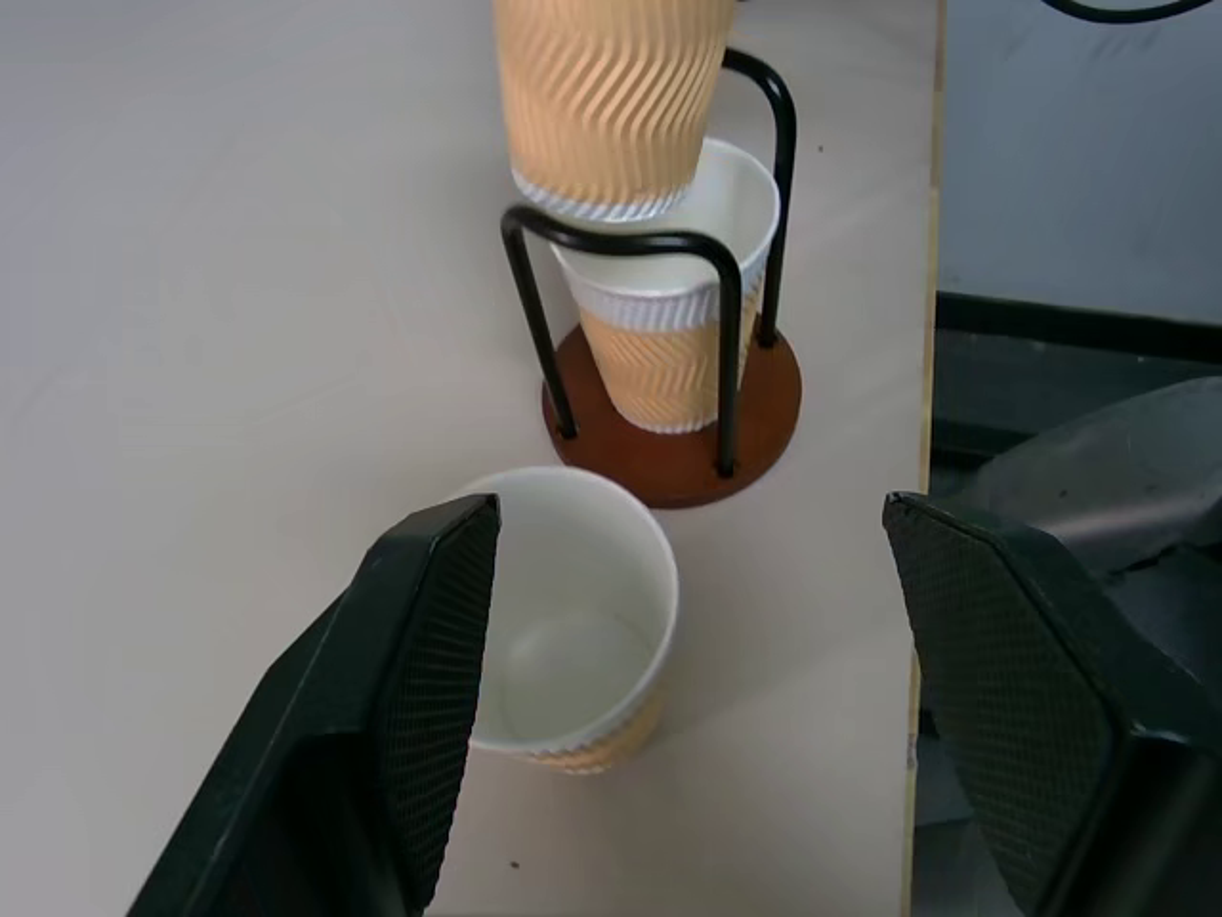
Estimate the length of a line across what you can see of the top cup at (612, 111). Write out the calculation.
Real size: about 5.0 cm
Opposite edges: (505, 111), (707, 111)
Size in the image = 707 - 505 = 202 px
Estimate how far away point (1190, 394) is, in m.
0.41
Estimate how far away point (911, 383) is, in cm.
30.4
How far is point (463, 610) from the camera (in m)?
0.09
